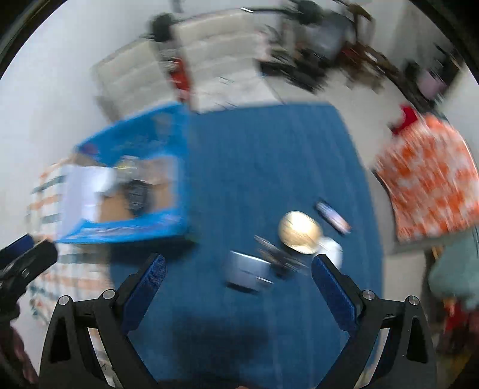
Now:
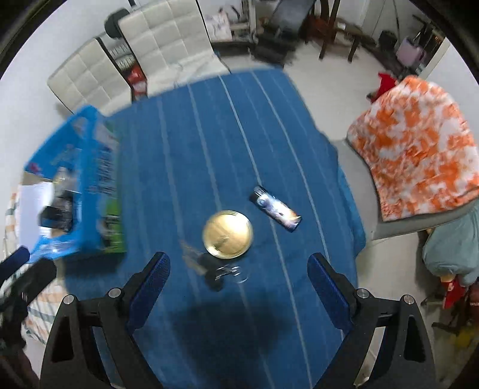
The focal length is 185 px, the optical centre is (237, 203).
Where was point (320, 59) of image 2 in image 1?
[350, 87]
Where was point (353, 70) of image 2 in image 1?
[378, 100]
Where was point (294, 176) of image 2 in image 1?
[344, 194]
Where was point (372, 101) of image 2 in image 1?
[394, 132]
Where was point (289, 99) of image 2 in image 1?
[340, 132]
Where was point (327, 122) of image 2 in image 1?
hidden
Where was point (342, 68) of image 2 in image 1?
[368, 98]
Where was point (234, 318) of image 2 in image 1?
[292, 304]
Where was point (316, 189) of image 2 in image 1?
[358, 205]
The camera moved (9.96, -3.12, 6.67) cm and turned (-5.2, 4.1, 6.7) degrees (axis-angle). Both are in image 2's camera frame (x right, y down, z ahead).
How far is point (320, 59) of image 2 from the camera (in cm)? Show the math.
In image 1: (350, 87)
Lens distortion: too large to triangulate
Estimated depth ~ 122.5 cm
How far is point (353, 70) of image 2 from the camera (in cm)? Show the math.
In image 1: (378, 100)
Lens distortion: too large to triangulate
Estimated depth ~ 118.4 cm
